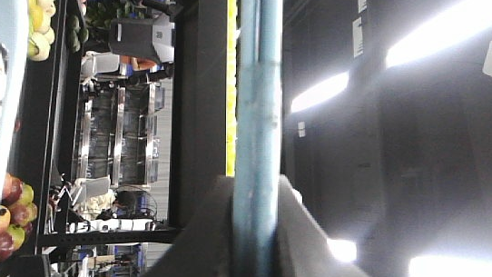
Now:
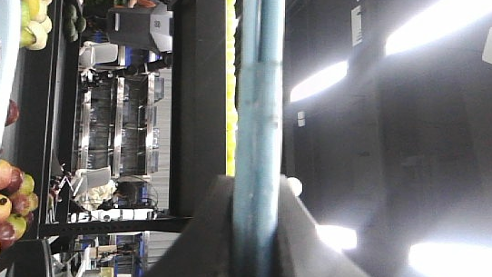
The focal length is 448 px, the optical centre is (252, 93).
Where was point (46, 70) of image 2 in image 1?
[48, 81]
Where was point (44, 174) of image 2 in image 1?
[43, 184]
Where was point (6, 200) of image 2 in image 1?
[6, 210]
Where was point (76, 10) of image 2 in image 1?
[79, 20]
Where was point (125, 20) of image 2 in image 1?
[127, 31]
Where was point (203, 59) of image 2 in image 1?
[204, 71]
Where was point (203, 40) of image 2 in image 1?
[205, 52]
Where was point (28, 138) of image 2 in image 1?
[29, 148]
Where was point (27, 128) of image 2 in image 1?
[28, 138]
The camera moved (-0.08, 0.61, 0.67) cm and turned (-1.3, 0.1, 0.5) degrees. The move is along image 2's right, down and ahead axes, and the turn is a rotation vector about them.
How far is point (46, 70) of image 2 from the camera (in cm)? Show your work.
In image 1: (48, 81)
Lens distortion: small
With the camera's turn undone = (48, 81) rotated by (1.3, -0.1, -0.5) degrees = (47, 73)
Shift in y = 73 − 70 = 3 px, too small to triangulate
Depth ≈ 152.4 cm
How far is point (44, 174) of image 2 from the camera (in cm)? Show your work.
In image 1: (43, 184)
Lens distortion: small
With the camera's turn undone = (43, 184) rotated by (1.3, -0.1, -0.5) degrees = (44, 175)
Shift in y = 175 − 174 = 1 px, too small to triangulate
Depth ≈ 153.7 cm
